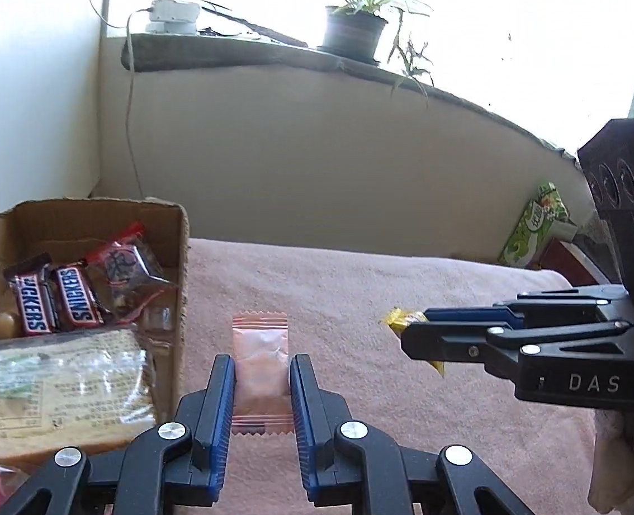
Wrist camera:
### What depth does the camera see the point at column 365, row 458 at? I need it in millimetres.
68 mm

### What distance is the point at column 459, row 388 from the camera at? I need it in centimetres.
25.5 cm

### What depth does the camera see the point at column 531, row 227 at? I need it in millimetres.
935 mm

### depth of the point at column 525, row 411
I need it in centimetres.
24.7 cm

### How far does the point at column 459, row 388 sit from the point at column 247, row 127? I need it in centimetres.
59.4 cm

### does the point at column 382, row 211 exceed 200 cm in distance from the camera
no

